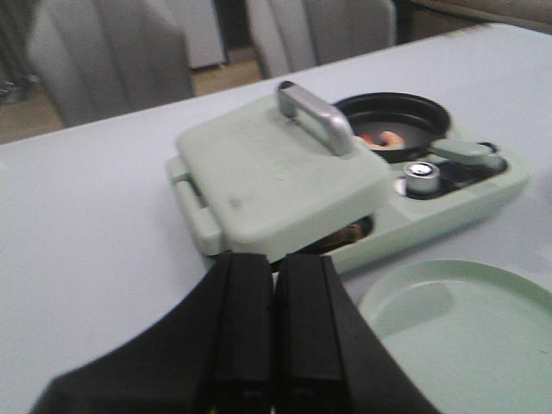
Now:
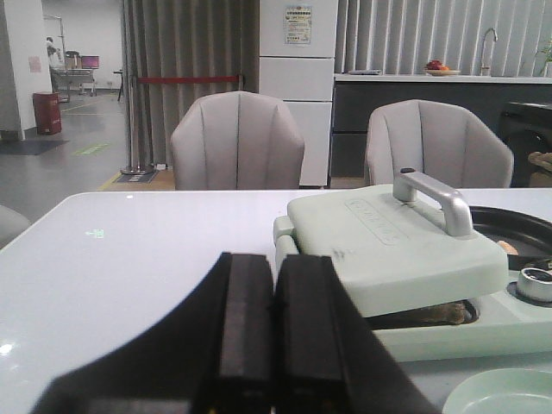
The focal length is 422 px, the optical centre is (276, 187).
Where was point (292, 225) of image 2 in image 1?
[186, 169]
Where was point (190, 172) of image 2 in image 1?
[66, 89]
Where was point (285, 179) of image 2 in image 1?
[175, 78]
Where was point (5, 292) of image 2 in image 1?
out of view
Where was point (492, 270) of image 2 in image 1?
[376, 187]
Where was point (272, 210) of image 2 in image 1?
[169, 132]
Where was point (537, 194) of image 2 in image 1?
[419, 50]
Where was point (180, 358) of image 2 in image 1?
on the gripper
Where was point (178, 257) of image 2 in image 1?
[73, 220]
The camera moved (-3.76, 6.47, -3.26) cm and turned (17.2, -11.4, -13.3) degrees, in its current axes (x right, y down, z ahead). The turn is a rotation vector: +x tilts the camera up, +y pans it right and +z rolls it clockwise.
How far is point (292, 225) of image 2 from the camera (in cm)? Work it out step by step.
Match in image 1: (186, 169)
Lens distortion: small
With the camera's turn undone = (186, 169) rotated by (-17.2, 11.4, 13.3) degrees = (262, 285)
Disparity in y = 285 - 225 = 60 px
Pixels from centre = 285 - 187 = 98 px
Depth = (focal length × move down - pixels from centre × move ahead) / disparity = (422 × 6.47 - 98 × (-3.26)) / 60 = (2730.34 - (-319.48)) / 60 = 3049.82 / 60 = 50.8 cm
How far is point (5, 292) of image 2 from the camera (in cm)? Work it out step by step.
Match in image 1: out of view, so can't triangulate
Depth ≈ 51.1 cm
